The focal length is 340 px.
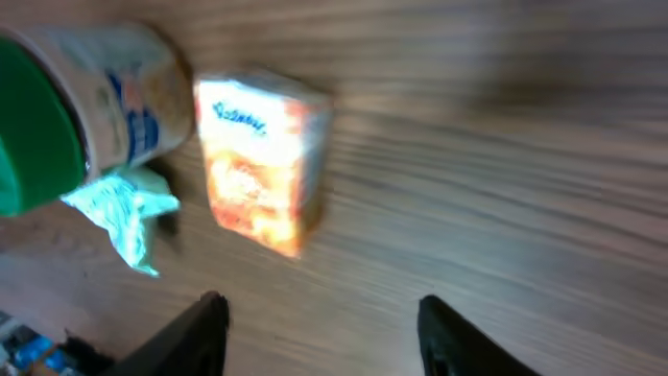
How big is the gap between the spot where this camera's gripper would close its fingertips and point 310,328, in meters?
0.138

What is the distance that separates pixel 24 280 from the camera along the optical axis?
43.7cm

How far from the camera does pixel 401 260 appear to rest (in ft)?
0.540

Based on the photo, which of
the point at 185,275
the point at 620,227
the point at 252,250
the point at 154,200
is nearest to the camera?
the point at 620,227

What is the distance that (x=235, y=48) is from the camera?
0.503 ft

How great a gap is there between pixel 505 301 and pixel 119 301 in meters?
0.349

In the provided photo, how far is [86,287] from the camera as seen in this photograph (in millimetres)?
358

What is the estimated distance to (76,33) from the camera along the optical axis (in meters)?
0.137

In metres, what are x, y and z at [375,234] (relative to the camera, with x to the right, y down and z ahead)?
(0.021, 0.023, 0.165)

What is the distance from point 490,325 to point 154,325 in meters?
0.302

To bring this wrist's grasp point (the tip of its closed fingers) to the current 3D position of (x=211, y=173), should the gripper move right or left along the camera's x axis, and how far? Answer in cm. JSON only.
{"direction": "left", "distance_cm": 5.4}

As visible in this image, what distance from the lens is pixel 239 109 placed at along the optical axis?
131 mm

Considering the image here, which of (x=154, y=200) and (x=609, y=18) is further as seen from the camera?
(x=154, y=200)

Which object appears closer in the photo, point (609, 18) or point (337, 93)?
point (609, 18)

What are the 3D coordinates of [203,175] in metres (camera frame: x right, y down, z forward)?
(-0.076, -0.006, 0.200)

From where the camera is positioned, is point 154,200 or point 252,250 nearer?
point 154,200

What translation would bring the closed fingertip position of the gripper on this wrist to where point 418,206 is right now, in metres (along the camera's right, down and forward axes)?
(0.038, -0.026, 0.053)

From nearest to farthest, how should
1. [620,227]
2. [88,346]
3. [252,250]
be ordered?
[620,227] < [252,250] < [88,346]

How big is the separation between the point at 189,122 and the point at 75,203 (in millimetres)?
124

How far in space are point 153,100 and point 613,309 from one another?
0.209 meters

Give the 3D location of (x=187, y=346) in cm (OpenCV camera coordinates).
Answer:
(-2.9, 3.2, 6.8)

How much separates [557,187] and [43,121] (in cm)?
18.3

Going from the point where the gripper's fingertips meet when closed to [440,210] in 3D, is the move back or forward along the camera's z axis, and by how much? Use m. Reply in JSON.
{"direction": "forward", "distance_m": 0.050}

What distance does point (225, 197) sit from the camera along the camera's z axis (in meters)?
0.157

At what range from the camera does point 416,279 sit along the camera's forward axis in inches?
6.51

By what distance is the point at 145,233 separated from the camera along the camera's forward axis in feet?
0.658

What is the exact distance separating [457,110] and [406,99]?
1.9 centimetres
